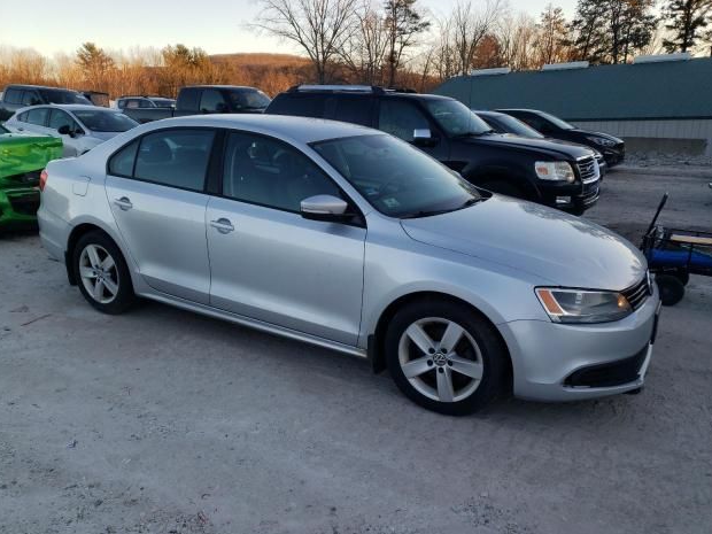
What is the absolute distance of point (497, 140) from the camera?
7.79 meters

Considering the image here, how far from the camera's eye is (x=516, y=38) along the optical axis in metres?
51.6

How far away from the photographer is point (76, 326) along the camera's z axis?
475 centimetres

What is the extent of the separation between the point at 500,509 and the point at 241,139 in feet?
9.54

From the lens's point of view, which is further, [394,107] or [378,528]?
[394,107]

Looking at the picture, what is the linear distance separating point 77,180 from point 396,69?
4383cm

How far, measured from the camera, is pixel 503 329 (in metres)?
3.17

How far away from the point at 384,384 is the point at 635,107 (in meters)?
24.8

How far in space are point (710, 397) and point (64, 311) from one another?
489 cm

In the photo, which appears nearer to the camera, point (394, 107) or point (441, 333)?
point (441, 333)

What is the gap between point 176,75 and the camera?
185ft

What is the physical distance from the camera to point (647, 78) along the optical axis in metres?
25.2

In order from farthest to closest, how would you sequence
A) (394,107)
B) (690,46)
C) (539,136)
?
(690,46)
(539,136)
(394,107)

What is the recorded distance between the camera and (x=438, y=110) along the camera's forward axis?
8060 millimetres

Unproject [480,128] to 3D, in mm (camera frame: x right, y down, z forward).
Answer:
(1758, -1960, 8414)

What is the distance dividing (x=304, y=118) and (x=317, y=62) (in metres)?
36.4

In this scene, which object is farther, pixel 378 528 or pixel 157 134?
pixel 157 134

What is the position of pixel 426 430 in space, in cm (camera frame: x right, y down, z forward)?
(40, 91, 335)

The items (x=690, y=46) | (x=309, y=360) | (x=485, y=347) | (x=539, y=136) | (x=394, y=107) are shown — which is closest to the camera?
(x=485, y=347)

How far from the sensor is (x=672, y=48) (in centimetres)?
4552

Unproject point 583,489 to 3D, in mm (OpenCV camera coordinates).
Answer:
(1092, 1067, 2854)

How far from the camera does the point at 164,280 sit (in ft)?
14.7

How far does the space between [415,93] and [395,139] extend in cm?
399
